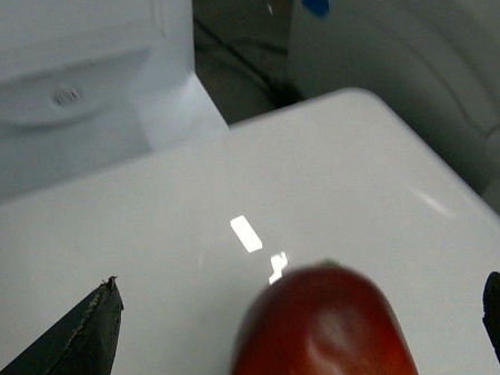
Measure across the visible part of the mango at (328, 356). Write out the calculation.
True size ≈ 5.6 cm
Endpoints: (236, 356), (411, 356)
Apparent size = 411 - 236 = 175 px
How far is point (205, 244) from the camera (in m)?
0.23
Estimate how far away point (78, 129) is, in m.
0.29
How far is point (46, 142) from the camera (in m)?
0.28
